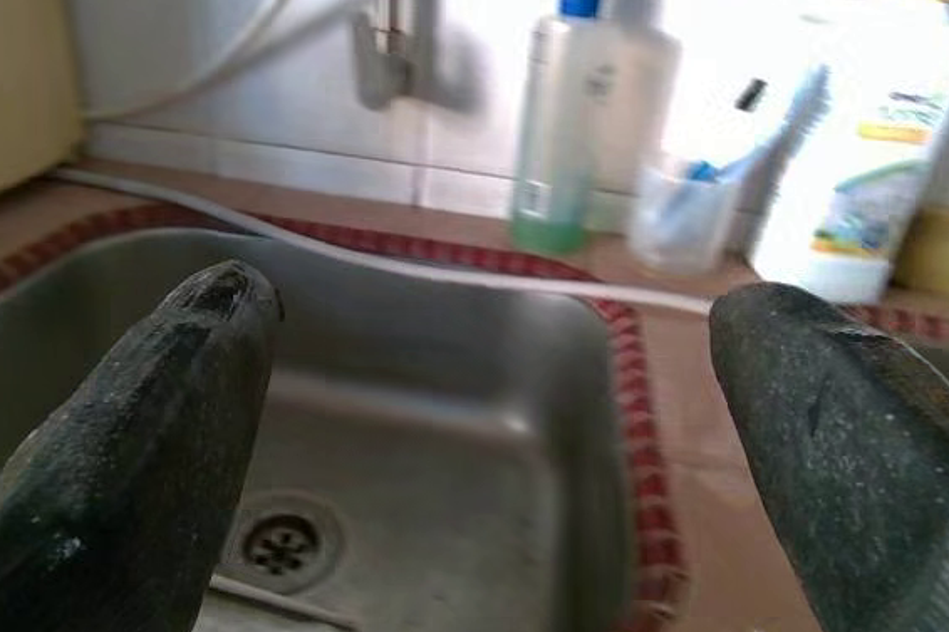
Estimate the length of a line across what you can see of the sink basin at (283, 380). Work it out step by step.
Physical size ≈ 23.8 cm
Edges: (244, 584), (308, 253)
Size in pixels = √((308 − 244)² + (584 − 253)²) = 337 px
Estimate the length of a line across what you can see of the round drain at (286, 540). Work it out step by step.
Physical size ≈ 7.3 cm
Edges: (268, 589), (304, 495)
Size in pixels = √((304 − 268)² + (589 − 495)²) = 101 px
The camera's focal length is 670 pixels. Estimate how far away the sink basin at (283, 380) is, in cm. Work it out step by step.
Depth = focal length × physical size ÷ size in pixels = 670 × 23.8 ÷ 337 = 47.3 cm
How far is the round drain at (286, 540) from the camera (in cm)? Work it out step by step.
Depth = focal length × physical size ÷ size in pixels = 670 × 7.3 ÷ 101 = 48.4 cm
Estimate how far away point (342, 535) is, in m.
0.48
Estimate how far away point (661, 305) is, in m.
0.47
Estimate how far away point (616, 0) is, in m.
0.50
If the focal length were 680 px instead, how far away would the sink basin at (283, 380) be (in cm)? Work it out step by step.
Depth = focal length × physical size ÷ size in pixels = 680 × 23.8 ÷ 337 = 48.0 cm
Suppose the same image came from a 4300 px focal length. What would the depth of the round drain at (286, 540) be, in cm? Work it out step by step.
Depth = focal length × physical size ÷ size in pixels = 4300 × 7.3 ÷ 101 = 310.8 cm
